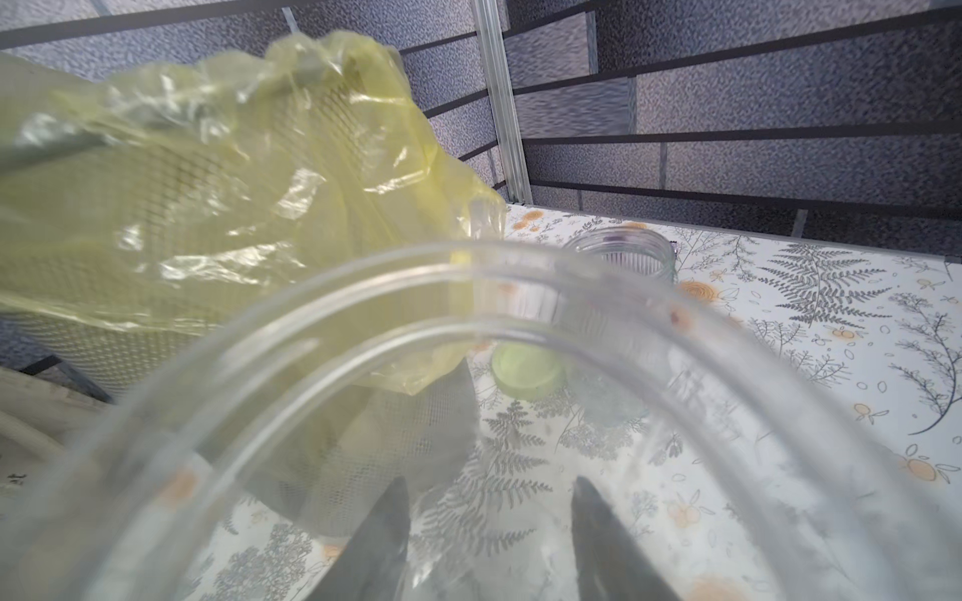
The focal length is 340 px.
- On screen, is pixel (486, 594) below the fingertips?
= yes
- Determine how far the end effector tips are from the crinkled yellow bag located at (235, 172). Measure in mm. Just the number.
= 121
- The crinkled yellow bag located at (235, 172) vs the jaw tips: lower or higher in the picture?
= higher
